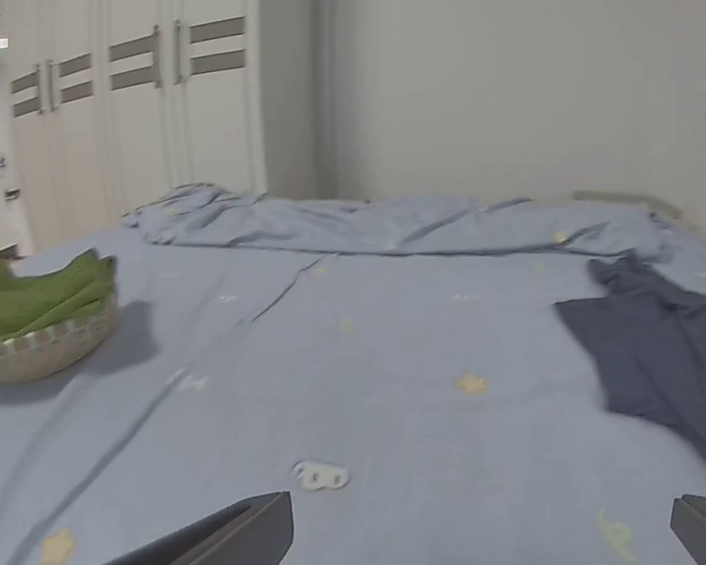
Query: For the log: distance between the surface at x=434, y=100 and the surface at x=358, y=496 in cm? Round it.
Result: A string stretched from the surface at x=434, y=100 to the surface at x=358, y=496 would measure 176 centimeters.
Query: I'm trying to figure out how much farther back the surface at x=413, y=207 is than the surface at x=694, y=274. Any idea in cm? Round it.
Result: From the camera, the surface at x=413, y=207 is more distant than the surface at x=694, y=274 by 38 centimeters.
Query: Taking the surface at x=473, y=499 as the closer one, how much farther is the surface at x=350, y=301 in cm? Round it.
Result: Compared with the surface at x=473, y=499, the surface at x=350, y=301 is farther from the lens by 39 centimeters.
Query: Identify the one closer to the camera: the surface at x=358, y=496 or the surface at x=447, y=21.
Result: Comparing how far the surface at x=358, y=496 and the surface at x=447, y=21 are from the camera, the nearer is the surface at x=358, y=496.
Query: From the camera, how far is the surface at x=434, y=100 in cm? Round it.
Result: From the viewpoint of this photo, the surface at x=434, y=100 is 174 centimeters away.
